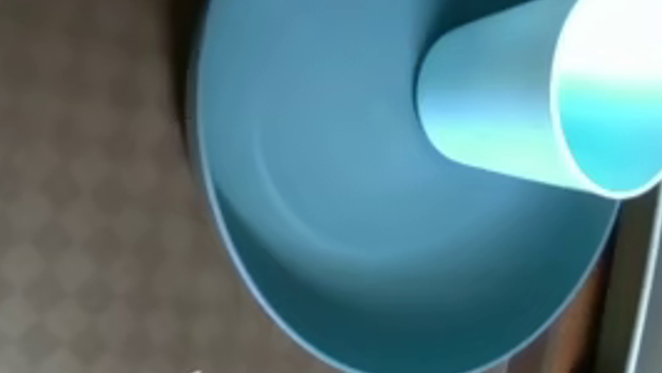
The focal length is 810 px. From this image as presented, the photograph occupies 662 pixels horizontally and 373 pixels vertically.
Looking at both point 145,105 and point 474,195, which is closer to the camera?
point 145,105

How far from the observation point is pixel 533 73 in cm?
27.2

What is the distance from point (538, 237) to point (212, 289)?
14.5 cm

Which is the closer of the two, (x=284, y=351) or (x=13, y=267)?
(x=13, y=267)

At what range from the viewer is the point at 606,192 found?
28.2 cm

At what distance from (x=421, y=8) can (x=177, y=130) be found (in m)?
0.12

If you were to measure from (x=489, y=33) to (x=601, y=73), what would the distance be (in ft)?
0.15

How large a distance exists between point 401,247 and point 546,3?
11.3 cm

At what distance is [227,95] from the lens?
28.8 centimetres

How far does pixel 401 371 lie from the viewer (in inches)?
11.65

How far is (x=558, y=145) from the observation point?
26.9 centimetres

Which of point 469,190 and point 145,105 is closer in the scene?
point 145,105

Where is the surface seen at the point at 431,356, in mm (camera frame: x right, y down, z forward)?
(39, 67, 312)

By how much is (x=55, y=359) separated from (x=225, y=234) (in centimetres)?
8.0

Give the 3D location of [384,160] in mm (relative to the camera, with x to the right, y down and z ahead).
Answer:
(22, -10, 337)

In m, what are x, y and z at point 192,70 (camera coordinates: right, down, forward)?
(-0.041, -0.034, 0.241)

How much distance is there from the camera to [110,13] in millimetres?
274

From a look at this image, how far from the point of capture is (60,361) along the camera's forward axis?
0.883ft

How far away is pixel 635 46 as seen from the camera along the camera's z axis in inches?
12.01

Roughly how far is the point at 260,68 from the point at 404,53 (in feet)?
0.22

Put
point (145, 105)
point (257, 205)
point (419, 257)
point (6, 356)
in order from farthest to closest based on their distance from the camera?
point (419, 257) → point (257, 205) → point (145, 105) → point (6, 356)

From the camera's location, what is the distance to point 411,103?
1.123 feet

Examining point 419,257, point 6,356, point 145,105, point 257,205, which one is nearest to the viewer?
point 6,356
